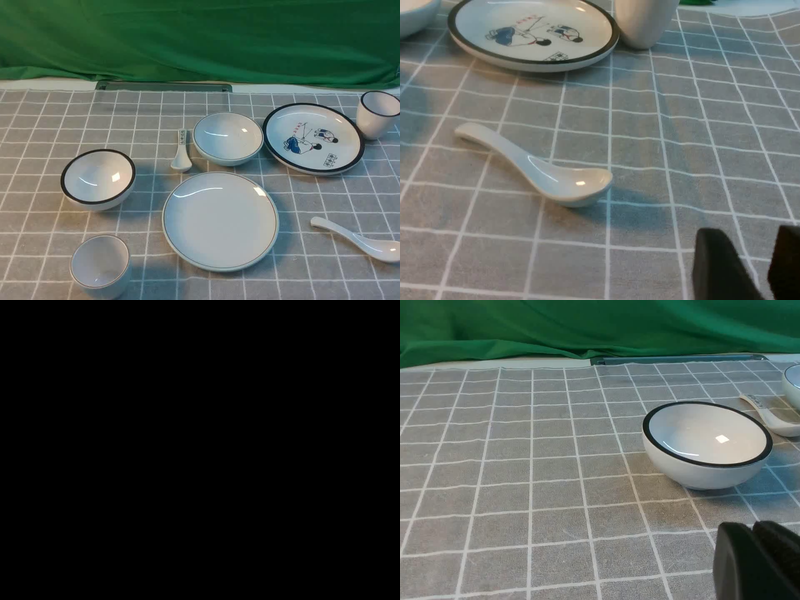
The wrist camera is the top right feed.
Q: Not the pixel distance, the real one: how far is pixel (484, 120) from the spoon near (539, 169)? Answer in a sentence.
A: It's about 8.1 centimeters.
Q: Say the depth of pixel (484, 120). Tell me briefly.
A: Roughly 34.1 centimeters.
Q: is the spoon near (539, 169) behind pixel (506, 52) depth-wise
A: no
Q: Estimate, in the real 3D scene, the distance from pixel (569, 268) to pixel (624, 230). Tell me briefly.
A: Somewhere around 4.9 centimeters.
